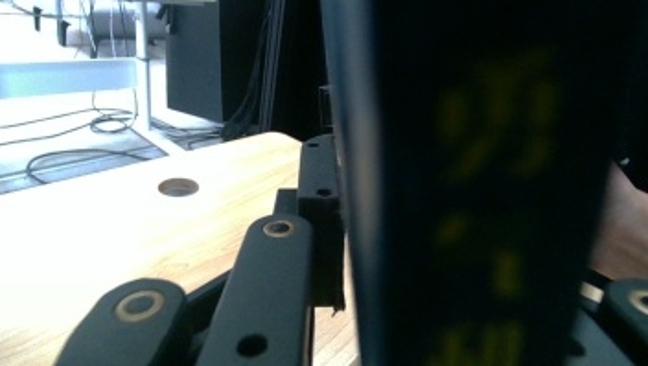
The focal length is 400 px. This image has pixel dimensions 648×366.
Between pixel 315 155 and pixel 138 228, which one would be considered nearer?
pixel 315 155

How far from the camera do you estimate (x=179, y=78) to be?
202.0 centimetres

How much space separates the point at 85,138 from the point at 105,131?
0.421ft

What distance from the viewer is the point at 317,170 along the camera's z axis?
0.111 metres

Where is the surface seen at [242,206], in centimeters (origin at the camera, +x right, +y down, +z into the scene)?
(-10.0, 2.9, 49.0)

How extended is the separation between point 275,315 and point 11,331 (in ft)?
1.089

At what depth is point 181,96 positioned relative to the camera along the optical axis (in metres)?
2.067

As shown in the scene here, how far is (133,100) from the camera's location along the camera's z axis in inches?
88.50

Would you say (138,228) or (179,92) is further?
(179,92)

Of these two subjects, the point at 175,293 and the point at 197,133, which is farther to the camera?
the point at 197,133

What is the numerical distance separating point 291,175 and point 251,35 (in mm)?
1330

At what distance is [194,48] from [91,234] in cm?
166.6

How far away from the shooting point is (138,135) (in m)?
2.052

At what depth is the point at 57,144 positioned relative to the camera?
1855 millimetres

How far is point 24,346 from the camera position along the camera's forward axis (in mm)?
287

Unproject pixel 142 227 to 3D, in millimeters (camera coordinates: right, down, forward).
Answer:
(-191, 46, 424)

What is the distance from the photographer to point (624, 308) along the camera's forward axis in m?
0.062
